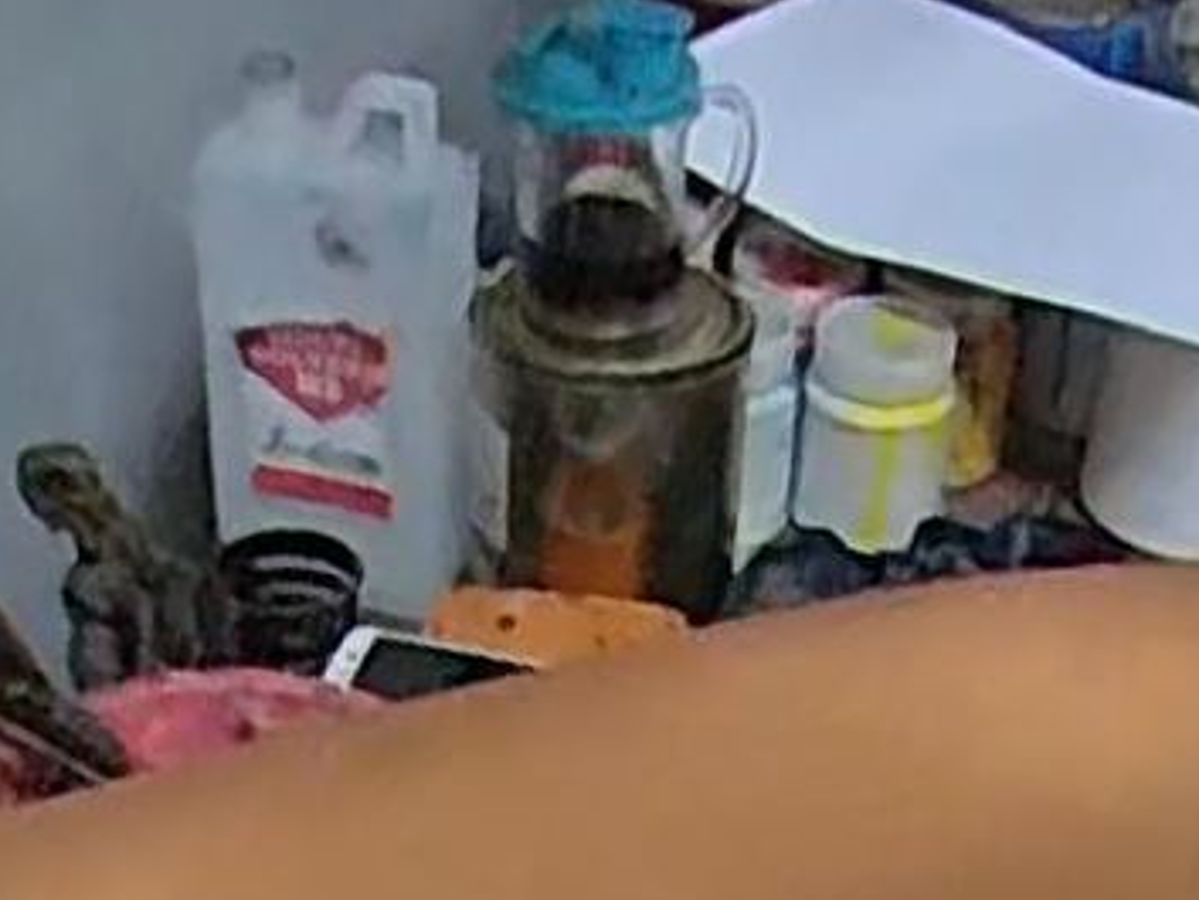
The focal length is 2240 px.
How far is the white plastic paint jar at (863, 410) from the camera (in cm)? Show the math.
Edges: (895, 298), (857, 552)
Physical size ≈ 11.2 cm
Size in pixels = √((895 - 857)² + (552 - 298)²) = 257 px
Distance from the camera = focal length × physical size / size in pixels = 2240 × 11.2 / 257 = 97.6 cm
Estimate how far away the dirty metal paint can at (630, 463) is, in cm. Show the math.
Edges: (690, 268), (690, 620)
Physical size ≈ 14.0 cm
Size in pixels = 620 - 268 = 352 px
Distance from the camera = focal length × physical size / size in pixels = 2240 × 14.0 / 352 = 89.1 cm
